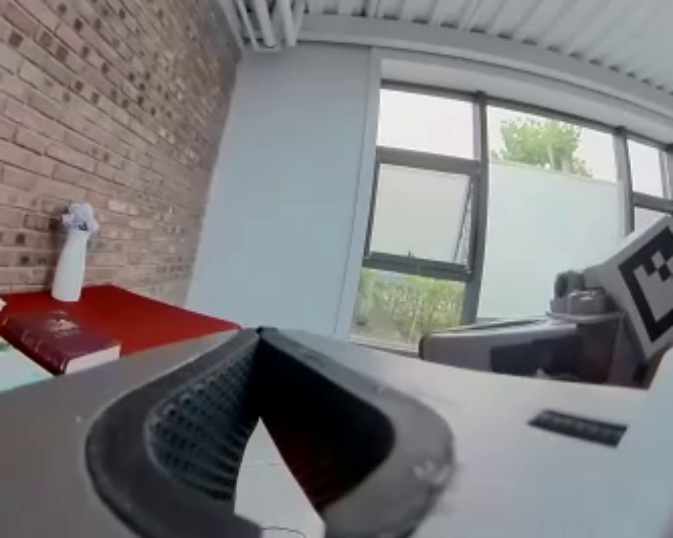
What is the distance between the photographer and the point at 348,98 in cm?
204.9

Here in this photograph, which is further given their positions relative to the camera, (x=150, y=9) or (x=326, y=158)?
(x=326, y=158)

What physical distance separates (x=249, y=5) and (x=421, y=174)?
187.6cm

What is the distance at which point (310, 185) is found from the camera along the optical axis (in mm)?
2067

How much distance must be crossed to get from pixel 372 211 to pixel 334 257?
599mm

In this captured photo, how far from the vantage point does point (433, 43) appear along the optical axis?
1.944m

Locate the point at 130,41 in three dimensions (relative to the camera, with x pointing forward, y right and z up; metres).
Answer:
(0.755, -0.760, 0.846)

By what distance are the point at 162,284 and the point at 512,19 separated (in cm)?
312.7

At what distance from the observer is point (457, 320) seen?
8.626 feet

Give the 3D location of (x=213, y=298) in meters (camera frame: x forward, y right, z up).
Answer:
(2.057, -0.845, -0.235)

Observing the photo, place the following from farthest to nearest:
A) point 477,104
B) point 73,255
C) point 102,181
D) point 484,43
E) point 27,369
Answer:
point 477,104, point 484,43, point 102,181, point 73,255, point 27,369

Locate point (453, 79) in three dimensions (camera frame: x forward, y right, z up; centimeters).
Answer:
(227.2, 107.8, 150.9)

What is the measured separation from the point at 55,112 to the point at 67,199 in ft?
0.987

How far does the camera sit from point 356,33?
1.892 metres

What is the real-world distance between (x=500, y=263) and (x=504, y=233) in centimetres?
25.1

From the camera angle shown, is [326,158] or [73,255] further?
[326,158]

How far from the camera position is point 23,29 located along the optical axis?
0.340m

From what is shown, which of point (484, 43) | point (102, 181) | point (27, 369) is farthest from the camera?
point (484, 43)

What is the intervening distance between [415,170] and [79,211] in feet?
7.757

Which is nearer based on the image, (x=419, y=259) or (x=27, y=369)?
(x=27, y=369)

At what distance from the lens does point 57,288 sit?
71.8cm

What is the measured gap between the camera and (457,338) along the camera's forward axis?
0.208 m

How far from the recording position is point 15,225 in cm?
55.5
